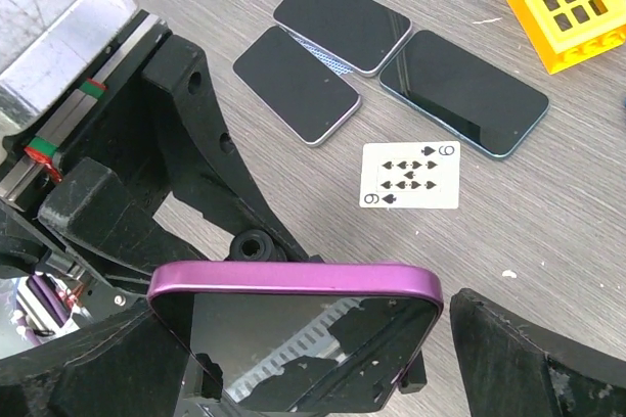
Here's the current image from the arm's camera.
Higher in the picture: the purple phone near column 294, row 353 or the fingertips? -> The fingertips are higher in the picture.
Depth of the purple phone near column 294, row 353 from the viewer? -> Approximately 13.2 cm.
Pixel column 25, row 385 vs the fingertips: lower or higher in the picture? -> Pixel column 25, row 385 is lower in the picture.
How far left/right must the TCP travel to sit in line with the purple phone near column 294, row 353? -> About 0.8 cm to the left.
